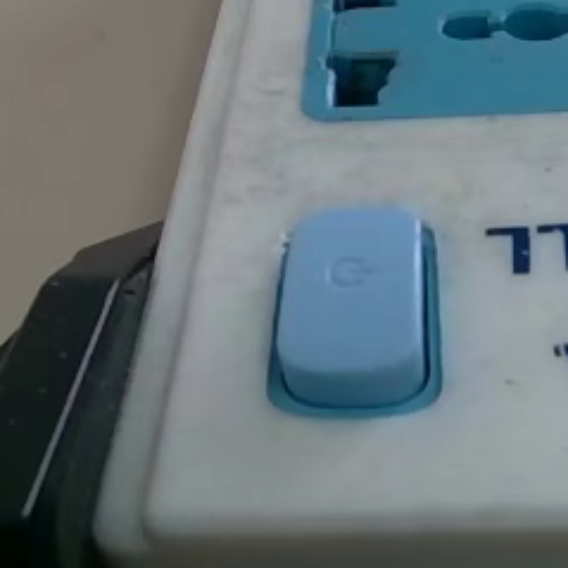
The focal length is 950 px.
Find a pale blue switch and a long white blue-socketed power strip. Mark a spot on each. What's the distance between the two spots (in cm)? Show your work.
Pale blue switch: at (352, 322), depth ≈ 6.8 cm
Long white blue-socketed power strip: at (509, 424), depth ≈ 6.5 cm
Gap in the image plane ≈ 1.3 cm
Depth gap = 6.8 − 6.5 = 0.3 cm
Straight-line distance = √(gap in the image plane² + depth gap²) = √(1.3² + 0.3²) = 1.3 cm
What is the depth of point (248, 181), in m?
0.085
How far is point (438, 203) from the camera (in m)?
0.081
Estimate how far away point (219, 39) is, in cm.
10.8
